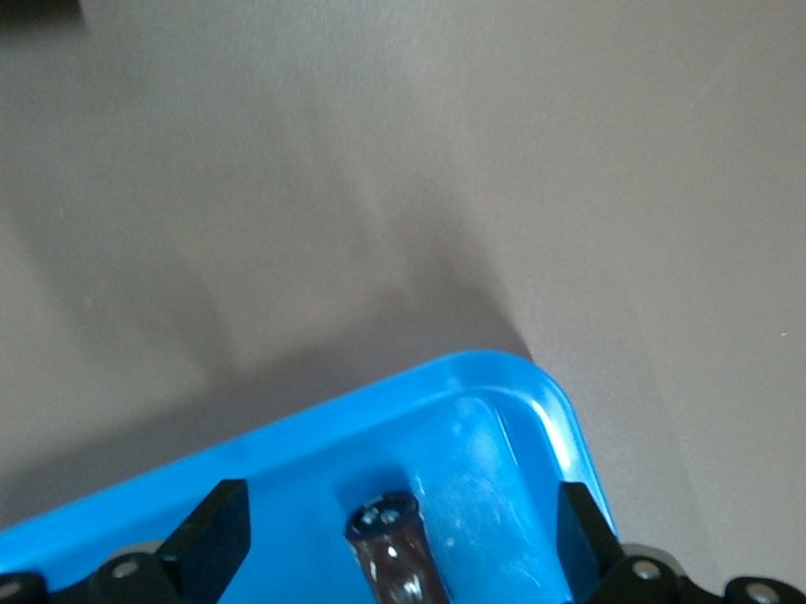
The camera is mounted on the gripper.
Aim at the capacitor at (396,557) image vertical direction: down
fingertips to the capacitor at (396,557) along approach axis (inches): 0.8
